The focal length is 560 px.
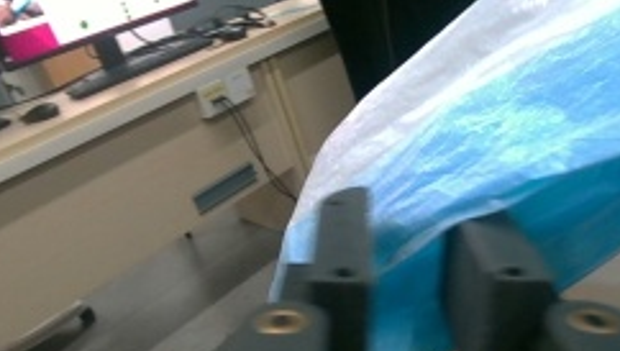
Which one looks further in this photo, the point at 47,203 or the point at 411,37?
the point at 411,37

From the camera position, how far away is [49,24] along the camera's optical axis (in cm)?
163.3

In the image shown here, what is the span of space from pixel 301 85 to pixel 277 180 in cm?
30.3

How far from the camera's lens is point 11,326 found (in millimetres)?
1332

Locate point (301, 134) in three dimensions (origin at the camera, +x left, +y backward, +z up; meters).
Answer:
(0.025, -1.774, 0.127)

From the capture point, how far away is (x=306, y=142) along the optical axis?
179.4 cm

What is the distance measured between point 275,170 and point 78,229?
1.942 ft

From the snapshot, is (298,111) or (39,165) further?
(298,111)

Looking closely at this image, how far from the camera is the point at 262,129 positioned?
1.687m

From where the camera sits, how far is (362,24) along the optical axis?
4.863 feet

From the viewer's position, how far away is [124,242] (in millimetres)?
1473

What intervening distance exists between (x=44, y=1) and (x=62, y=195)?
2.001 ft

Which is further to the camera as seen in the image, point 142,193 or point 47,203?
point 142,193

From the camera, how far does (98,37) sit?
1721mm

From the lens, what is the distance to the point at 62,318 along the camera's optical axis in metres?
1.849

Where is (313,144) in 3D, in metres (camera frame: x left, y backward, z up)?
(-0.016, -1.813, 0.097)

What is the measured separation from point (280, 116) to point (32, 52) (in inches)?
27.91

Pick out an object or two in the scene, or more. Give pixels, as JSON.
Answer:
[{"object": "blue band", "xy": [575, 175]}]
